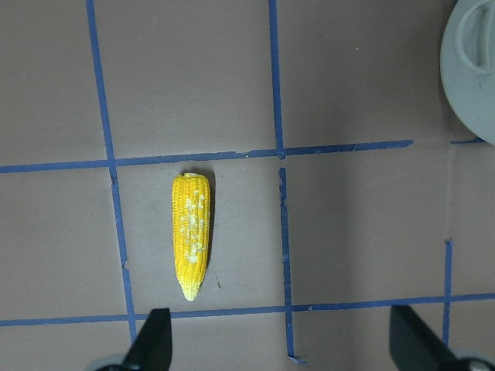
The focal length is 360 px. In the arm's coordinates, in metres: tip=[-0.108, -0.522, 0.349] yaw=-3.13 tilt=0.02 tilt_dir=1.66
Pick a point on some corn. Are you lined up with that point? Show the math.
Corn: at (191, 187)
Where the gripper would land: (259, 194)
Gap right in the image ≈ -0.090 m
Gap up in the image ≈ 0.018 m
Image right, in the arm's axes = (cos(yaw), sin(yaw)) = (cos(-3.13), sin(-3.13)) = (-1.000, -0.012)
Image up, in the arm's axes = (-sin(yaw), cos(yaw)) = (0.012, -1.000)
Move = gap right * image right + gap up * image up = -0.090 * (-1.000, -0.012) + 0.018 * (0.012, -1.000) = (0.090, -0.017) m
New position = tip + move = (-0.108, -0.522) + (0.090, -0.017) = (-0.018, -0.539) m
Length of the move = sqrt(0.090^2 + (-0.017)^2) = 0.092 m
Lined up (within 0.02 m)? 0.092 >= 0.02, so no
